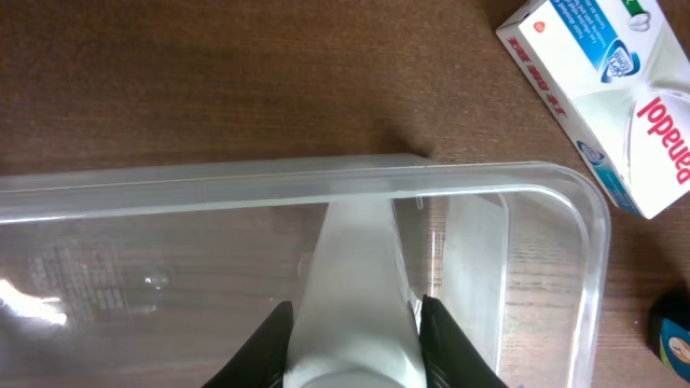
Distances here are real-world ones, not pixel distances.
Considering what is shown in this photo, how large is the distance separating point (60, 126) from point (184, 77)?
0.064 m

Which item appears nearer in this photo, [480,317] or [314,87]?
[314,87]

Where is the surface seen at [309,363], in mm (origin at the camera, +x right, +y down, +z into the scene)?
(-6, 34, 70)

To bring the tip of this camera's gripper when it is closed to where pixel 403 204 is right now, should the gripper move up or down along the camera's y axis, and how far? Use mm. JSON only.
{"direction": "up", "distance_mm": 29}

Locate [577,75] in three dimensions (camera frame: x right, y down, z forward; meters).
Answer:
(0.102, -0.051, 0.151)

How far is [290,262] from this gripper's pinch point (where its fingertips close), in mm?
99

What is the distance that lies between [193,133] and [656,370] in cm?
32.1

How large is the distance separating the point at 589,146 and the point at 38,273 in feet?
0.943

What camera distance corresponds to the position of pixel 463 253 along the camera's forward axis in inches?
7.66

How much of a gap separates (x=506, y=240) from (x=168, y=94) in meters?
0.191

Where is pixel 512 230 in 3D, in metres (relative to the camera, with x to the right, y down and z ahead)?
(0.095, 0.021, 0.194)

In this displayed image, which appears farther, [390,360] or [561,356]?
[561,356]

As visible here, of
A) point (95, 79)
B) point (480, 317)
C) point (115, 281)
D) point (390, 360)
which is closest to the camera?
point (390, 360)

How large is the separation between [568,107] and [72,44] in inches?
8.97

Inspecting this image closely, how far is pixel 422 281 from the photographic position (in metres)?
0.196

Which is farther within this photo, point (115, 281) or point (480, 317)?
point (480, 317)

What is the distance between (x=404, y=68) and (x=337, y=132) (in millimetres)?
45

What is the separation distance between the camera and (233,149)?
6.80 inches

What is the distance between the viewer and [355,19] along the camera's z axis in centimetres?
16.3

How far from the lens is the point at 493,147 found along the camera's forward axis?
0.183 m

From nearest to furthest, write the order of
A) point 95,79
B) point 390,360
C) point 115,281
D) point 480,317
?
point 390,360
point 95,79
point 115,281
point 480,317

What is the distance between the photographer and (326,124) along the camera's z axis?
173mm

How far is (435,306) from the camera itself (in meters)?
0.086

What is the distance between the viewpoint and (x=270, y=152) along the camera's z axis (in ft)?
0.572

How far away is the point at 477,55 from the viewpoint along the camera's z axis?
0.561 ft

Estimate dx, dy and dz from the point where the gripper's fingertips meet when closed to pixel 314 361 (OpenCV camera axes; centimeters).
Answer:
(-0.5, -0.1, -2.5)

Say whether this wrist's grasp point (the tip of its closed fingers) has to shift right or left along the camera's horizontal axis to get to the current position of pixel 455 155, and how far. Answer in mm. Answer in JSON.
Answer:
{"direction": "right", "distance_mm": 59}
